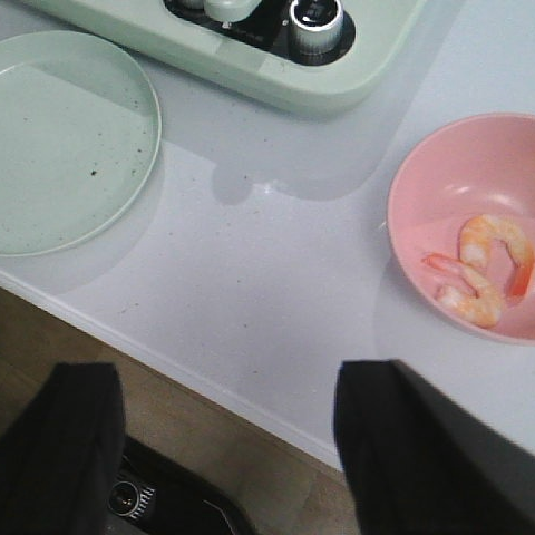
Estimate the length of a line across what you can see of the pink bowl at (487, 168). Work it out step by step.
Physical span ≈ 12.3 cm
Edge pixels: (481, 115), (481, 331)
Apparent span = 331 − 115 = 216 px
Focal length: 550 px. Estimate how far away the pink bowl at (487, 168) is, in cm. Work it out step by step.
Distance = focal length × physical span / apparent span = 550 × 12.3 / 216 = 31.3 cm
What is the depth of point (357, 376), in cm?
10.4
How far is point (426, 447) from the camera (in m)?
0.085
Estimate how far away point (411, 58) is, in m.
0.407
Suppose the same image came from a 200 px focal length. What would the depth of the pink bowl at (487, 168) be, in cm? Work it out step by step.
Distance = focal length × physical span / apparent span = 200 × 12.3 / 216 = 11.4 cm
